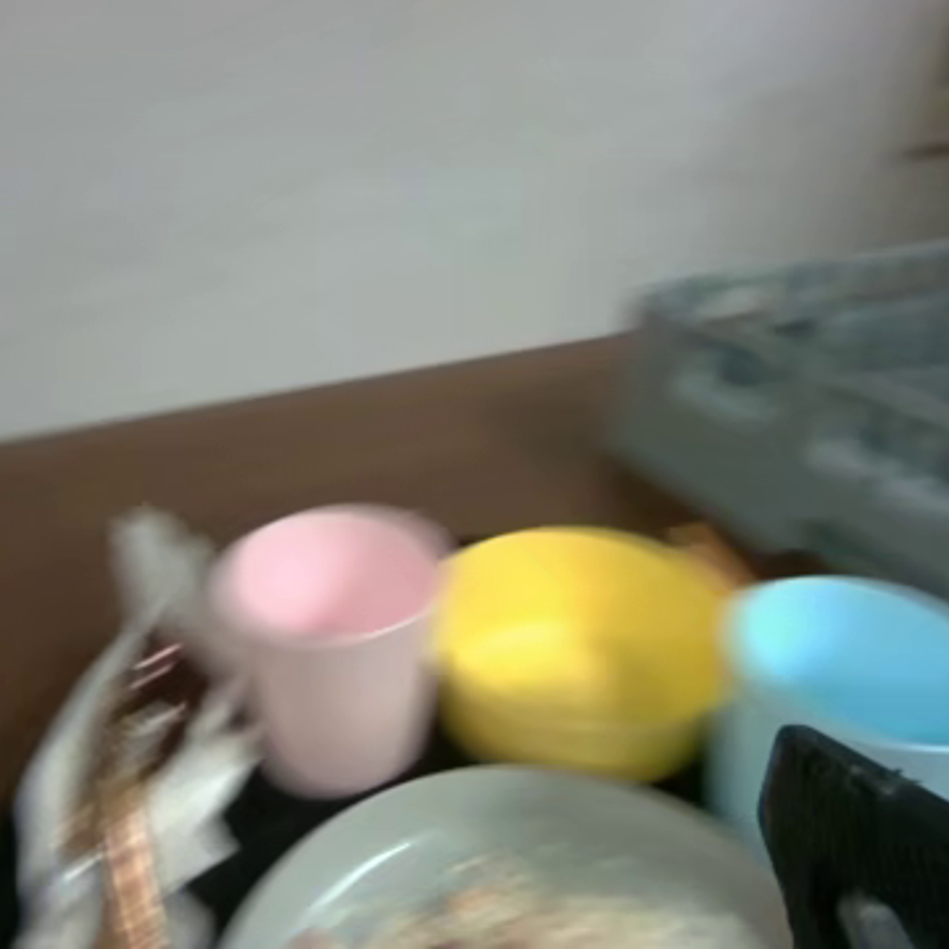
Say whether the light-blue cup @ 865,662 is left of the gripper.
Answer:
no
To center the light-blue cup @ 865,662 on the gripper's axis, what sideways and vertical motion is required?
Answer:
16.8 centimeters right and 10.6 centimeters down.
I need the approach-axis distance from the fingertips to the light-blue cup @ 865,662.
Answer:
15.3 centimeters forward.
